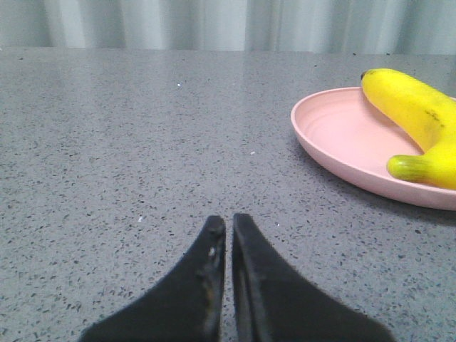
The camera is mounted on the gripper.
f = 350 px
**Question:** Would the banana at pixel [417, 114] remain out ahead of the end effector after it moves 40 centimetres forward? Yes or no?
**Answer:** no

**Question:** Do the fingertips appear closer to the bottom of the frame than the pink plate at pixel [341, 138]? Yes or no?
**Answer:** Yes.

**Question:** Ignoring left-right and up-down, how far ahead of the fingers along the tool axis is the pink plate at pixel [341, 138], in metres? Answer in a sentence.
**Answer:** Looking down the gripper's axis, the fingertips are behind the pink plate at pixel [341, 138] by 0.215 metres.

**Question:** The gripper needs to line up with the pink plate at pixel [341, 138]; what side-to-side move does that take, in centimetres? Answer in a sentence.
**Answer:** The sideways correction needed to align the end effector with the pink plate at pixel [341, 138] is 10.9 centimetres to the right.

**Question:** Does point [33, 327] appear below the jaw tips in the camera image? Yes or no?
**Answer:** Yes.

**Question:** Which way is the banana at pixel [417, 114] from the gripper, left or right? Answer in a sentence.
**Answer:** Relative to the end effector, the banana at pixel [417, 114] falls on the right.

